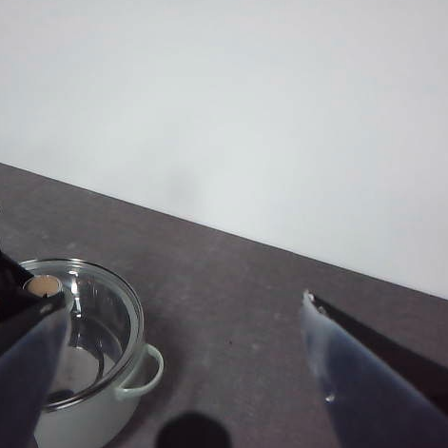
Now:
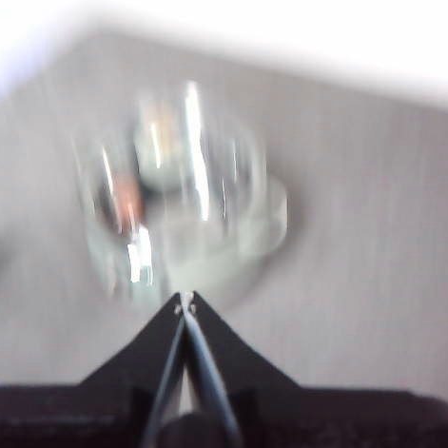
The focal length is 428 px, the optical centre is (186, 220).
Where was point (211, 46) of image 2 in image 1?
[92, 183]
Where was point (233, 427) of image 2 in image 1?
on the gripper
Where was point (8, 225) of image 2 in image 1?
out of view
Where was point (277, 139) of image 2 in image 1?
[152, 274]
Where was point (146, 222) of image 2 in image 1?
hidden
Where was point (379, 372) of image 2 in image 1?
out of view
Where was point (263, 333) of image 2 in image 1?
out of view
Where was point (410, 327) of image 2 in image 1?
out of view
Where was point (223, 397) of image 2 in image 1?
on the gripper
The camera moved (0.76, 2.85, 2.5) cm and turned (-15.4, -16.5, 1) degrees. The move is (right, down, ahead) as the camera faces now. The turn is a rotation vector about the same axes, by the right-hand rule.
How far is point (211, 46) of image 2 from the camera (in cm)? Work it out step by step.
Match in image 1: (92, 183)
Lens distortion: small
Corrected for the turn = (92, 183) rotated by (15.4, 16.5, -1) degrees = (214, 63)
Shift in y = 63 - 46 = 17 px
Pixels from centre = 63 - 220 = -157 px
Depth = (focal length · move down - pixels from centre · move ahead) / shift = (428 · 2.85 - (-157) · 2.5) / 17 = (1219.8 - (-392.5)) / 17 = 1612.3 / 17 = 94.8 cm
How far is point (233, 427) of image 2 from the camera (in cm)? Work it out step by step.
Match in image 1: it moves with the camera, so can't triangulate
Estimated depth ≈ 7.1 cm
